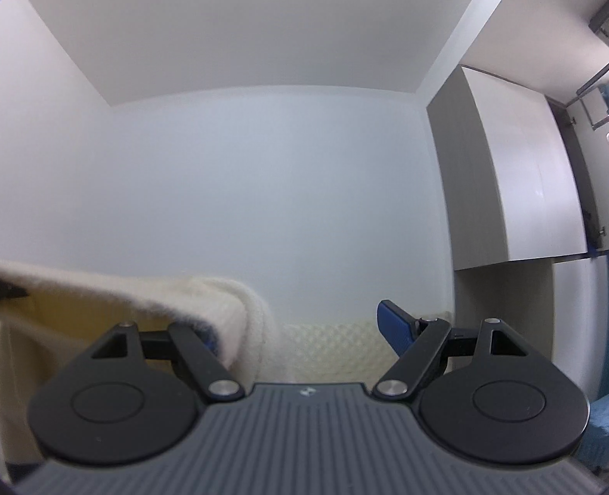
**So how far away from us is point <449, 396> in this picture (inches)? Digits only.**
2.0

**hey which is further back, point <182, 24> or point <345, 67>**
point <345, 67>

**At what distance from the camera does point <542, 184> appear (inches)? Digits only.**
41.5

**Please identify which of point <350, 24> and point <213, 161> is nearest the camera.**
point <350, 24>

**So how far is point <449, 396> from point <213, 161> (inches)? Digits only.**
66.6

